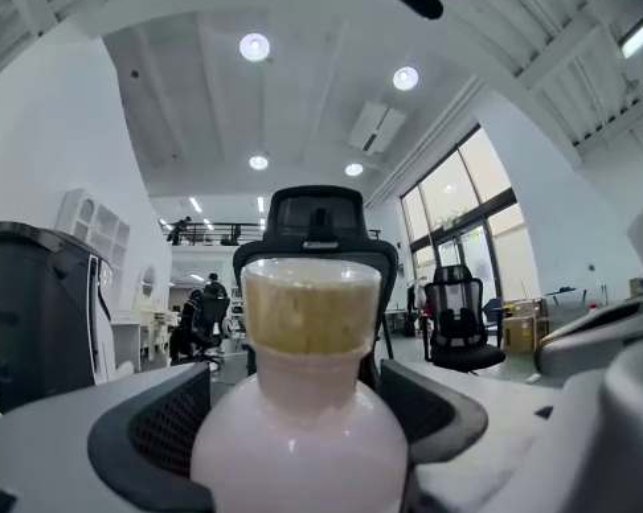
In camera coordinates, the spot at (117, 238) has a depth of 5.7ft.
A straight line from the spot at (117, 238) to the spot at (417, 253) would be 21.5ft long.
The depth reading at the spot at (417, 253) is 18.5ft.
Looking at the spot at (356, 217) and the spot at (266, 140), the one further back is the spot at (266, 140).
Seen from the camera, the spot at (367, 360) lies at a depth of 2.1ft.
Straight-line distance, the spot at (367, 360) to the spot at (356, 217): 1.6ft.
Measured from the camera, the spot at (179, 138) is 13.9ft away.
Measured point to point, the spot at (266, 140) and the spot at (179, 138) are 8.0ft apart.
